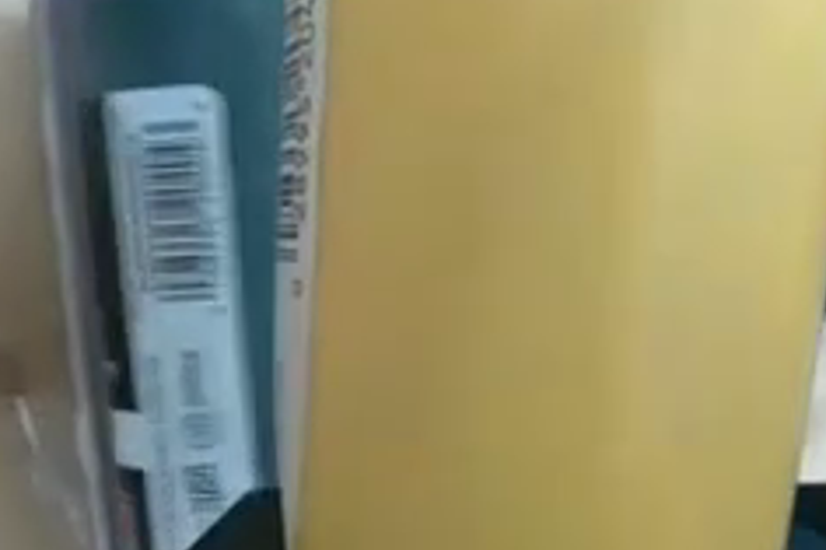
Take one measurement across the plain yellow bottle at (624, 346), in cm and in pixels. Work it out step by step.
Physical span: about 3.4 cm
Endpoints: (311, 342), (812, 349)
Span in pixels = sqrt((812 - 311)^2 + (349 - 342)^2) = 501 px
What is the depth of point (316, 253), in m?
0.08
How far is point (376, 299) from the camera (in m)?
0.07
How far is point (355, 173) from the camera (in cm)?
7.3
